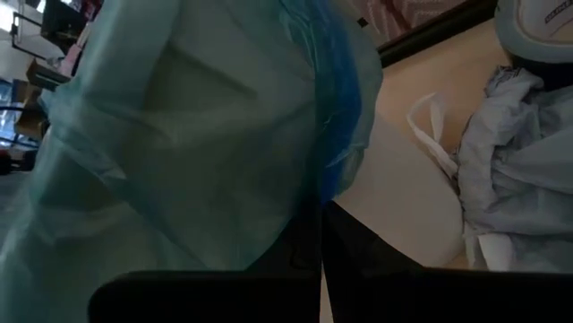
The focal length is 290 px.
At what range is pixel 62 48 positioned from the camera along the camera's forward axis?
3.436m

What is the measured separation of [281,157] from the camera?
106mm

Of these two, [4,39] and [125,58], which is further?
[4,39]

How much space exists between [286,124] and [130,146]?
0.181 feet

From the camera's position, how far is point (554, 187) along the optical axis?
0.170 m

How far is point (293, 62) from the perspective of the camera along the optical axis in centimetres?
10.0

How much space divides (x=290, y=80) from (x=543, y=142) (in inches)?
6.61

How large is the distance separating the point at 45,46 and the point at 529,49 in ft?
15.146

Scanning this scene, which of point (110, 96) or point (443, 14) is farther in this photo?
point (443, 14)

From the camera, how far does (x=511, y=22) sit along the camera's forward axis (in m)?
0.207

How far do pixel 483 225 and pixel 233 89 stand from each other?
0.203 m

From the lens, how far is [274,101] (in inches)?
3.98

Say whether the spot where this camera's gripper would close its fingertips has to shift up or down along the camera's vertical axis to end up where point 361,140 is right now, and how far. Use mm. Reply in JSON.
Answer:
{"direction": "up", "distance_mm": 27}

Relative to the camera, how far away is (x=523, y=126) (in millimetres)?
185

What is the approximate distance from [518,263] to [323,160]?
174mm

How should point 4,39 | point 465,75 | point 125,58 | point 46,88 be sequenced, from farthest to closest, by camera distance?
1. point 4,39
2. point 46,88
3. point 465,75
4. point 125,58

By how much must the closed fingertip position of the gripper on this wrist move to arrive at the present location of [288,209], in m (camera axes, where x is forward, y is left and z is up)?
(0.001, 0.010, 0.001)

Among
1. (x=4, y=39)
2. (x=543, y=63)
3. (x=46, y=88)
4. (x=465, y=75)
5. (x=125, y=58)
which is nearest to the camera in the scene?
(x=125, y=58)

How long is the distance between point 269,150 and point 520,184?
0.179 metres

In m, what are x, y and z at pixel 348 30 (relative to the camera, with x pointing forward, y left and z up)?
(0.099, -0.021, 0.046)

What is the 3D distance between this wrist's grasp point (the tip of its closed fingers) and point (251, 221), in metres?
0.025

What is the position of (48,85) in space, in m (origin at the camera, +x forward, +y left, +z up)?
(2.152, 1.808, 0.589)

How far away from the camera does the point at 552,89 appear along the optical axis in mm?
201

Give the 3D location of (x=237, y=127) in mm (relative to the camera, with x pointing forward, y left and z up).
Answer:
(101, 18, 13)

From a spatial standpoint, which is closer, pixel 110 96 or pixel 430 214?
pixel 110 96

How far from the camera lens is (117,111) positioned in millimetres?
97

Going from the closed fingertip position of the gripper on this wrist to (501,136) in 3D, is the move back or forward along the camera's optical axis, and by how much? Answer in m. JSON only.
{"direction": "forward", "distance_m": 0.080}
